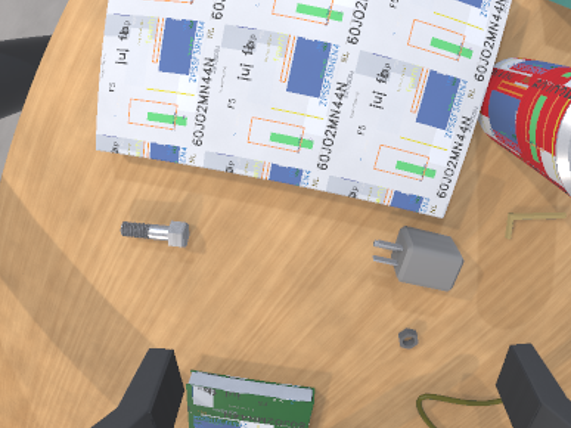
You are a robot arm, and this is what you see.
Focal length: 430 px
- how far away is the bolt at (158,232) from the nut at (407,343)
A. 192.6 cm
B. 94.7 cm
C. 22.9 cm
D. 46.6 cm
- C
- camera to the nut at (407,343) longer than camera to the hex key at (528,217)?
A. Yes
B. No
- A
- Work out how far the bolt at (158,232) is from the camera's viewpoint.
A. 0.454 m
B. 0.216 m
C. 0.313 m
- C
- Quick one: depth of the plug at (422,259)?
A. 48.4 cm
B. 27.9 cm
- B
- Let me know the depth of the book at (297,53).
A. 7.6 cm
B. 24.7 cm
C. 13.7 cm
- B
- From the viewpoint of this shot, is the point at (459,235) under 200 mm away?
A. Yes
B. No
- B
